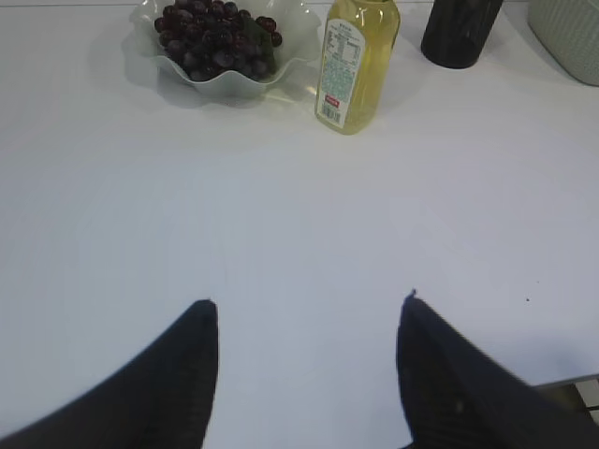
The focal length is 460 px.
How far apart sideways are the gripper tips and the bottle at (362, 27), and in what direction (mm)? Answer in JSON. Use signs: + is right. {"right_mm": 52}
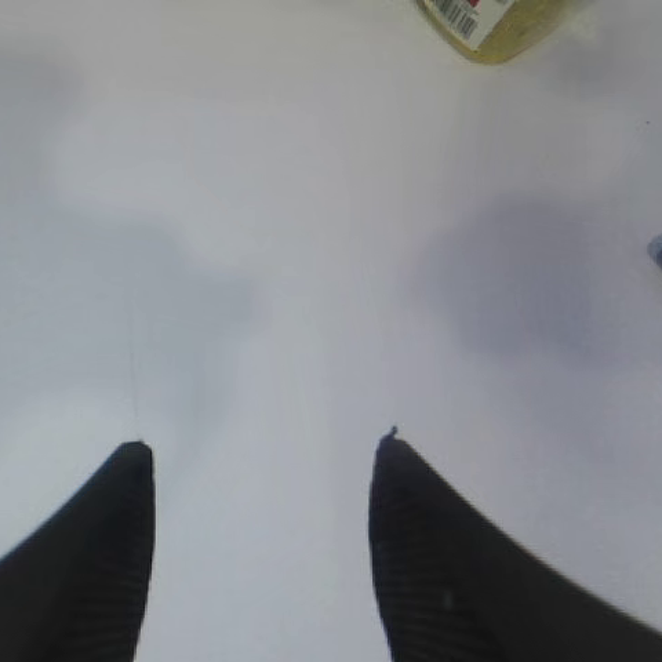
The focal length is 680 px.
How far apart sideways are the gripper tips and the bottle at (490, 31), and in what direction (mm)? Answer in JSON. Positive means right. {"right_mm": 89}
